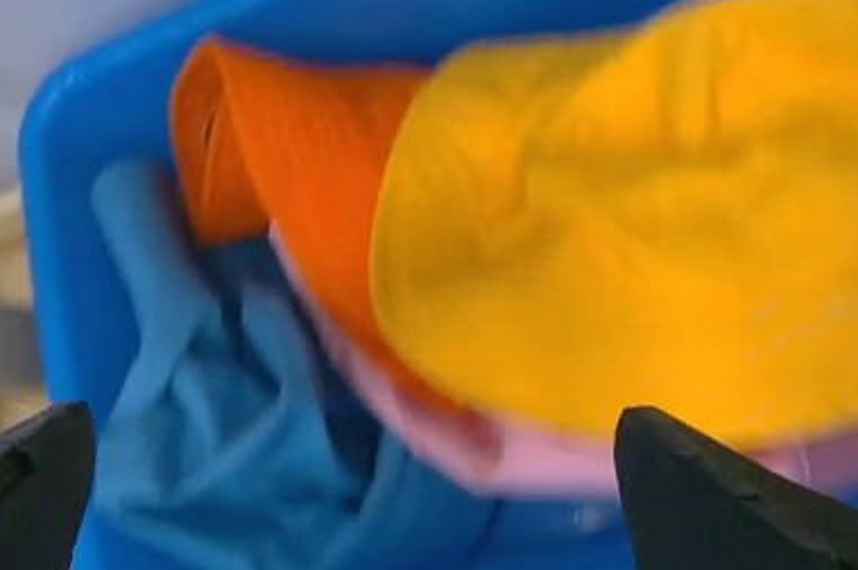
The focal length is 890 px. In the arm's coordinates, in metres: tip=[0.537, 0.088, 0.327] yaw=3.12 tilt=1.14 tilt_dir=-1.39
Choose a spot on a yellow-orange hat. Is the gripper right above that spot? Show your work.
Yellow-orange hat: at (684, 213)
Going straight down, the gripper lands at: (583, 465)
Error right in the image ≈ 0.044 m
Error up in the image ≈ 0.085 m
Image right, in the arm's axes = (cos(yaw), sin(yaw)) = (cos(3.12), sin(3.12)) = (-1.000, 0.022)
Image up, in the arm's axes = (-sin(yaw), cos(yaw)) = (-0.022, -1.000)
Move = error right × image right + error up × image up = 0.044 × (-1.000, 0.022) + 0.085 × (-0.022, -1.000) = (-0.046, -0.084) m
Target = tip + move = (0.537, 0.088) + (-0.046, -0.084) = (0.491, 0.004) m
Distance to move = √((-0.046)² + (-0.084)²) = 0.096 m
Lined up (within 0.02 m)? 0.096 ≥ 0.02, so no
